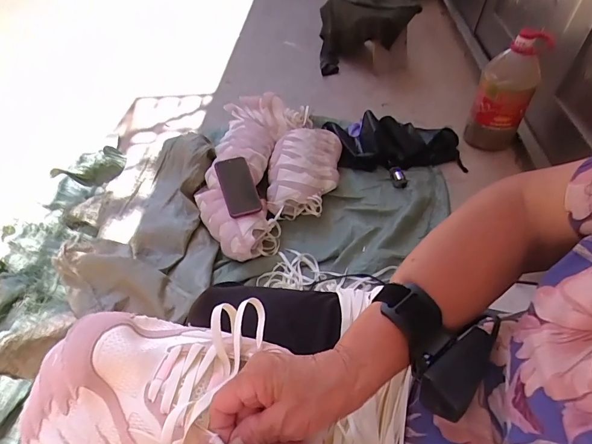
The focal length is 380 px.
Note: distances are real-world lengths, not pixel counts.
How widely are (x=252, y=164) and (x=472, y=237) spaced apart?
2.535 feet

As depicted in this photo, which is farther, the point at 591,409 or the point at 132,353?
the point at 132,353

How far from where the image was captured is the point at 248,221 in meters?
0.910

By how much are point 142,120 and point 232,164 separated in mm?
834

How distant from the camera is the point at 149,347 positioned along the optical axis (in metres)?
0.317

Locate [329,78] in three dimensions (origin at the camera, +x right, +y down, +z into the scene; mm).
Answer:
(159, -685, 1800)

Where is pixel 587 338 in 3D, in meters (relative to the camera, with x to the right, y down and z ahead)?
(0.164, 0.066, 0.213)

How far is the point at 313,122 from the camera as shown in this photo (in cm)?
133.4

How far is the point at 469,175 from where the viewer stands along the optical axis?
1211mm

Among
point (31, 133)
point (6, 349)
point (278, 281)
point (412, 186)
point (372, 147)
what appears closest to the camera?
point (6, 349)

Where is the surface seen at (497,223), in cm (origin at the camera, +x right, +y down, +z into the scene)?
(15.7, 0.1, 29.5)

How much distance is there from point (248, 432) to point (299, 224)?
2.652 feet

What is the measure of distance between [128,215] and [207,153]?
10.90 inches

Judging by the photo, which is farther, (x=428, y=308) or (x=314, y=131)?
(x=314, y=131)

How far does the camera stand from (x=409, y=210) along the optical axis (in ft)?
3.359

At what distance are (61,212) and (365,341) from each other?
108.5 cm

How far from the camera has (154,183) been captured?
3.499 feet

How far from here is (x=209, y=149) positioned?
1068mm

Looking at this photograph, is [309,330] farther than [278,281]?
No

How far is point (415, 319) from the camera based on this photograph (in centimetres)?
27.7

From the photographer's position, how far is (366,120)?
1.242 m

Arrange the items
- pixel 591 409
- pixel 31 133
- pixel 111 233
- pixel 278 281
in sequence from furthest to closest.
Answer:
pixel 31 133
pixel 111 233
pixel 278 281
pixel 591 409

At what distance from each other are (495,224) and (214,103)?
135.3 centimetres
